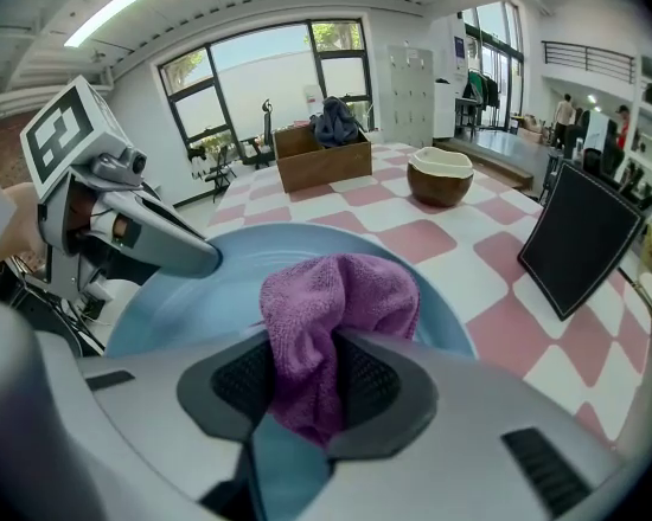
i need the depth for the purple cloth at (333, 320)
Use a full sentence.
From where the picture was taken, the purple cloth at (333, 320) is about 0.097 meters away.
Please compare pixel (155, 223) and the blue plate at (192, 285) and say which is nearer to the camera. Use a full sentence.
In the comparison between pixel (155, 223) and the blue plate at (192, 285), the closer to the camera is pixel (155, 223).
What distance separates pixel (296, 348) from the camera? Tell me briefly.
The camera depth at pixel (296, 348) is 0.085 meters.
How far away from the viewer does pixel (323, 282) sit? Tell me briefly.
Pixel (323, 282) lies at roughly 0.102 meters from the camera.
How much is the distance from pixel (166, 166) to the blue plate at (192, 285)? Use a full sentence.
Measured in 3D, the distance from pixel (166, 166) to the blue plate at (192, 285) is 3.638 meters.
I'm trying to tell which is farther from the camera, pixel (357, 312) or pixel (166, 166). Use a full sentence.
Checking pixel (357, 312) against pixel (166, 166), the farther from the camera turns out to be pixel (166, 166).
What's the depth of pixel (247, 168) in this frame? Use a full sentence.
In this image, the depth of pixel (247, 168) is roughly 2.486 meters.
